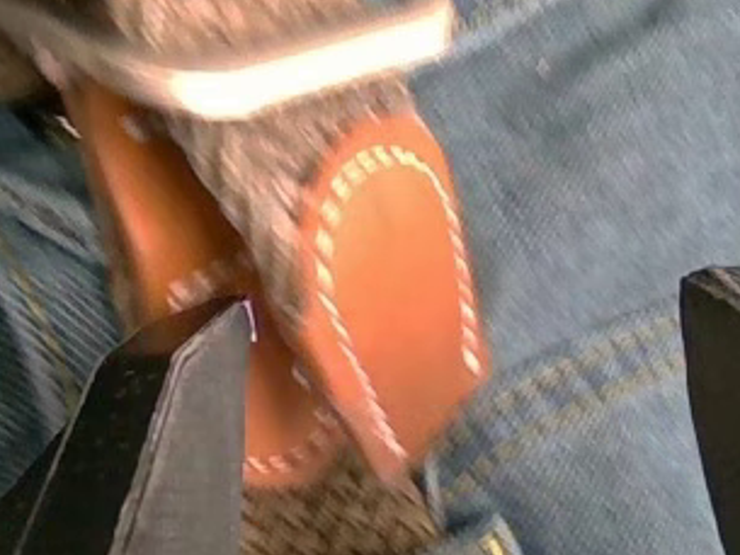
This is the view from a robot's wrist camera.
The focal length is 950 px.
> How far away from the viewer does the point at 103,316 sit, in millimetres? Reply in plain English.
Relative to the camera, the point at 103,316 sits at a depth of 125 mm.
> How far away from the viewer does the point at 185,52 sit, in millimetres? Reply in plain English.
Relative to the camera, the point at 185,52 sits at a depth of 92 mm.
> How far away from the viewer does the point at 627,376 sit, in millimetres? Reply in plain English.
Relative to the camera, the point at 627,376 sits at a depth of 161 mm.
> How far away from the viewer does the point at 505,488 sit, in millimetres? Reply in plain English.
Relative to the camera, the point at 505,488 sits at a depth of 147 mm.
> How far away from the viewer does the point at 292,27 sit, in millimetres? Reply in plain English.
Relative to the camera, the point at 292,27 sits at a depth of 102 mm.
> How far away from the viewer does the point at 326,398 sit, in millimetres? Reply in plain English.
Relative to the camera, the point at 326,398 sits at a depth of 115 mm.
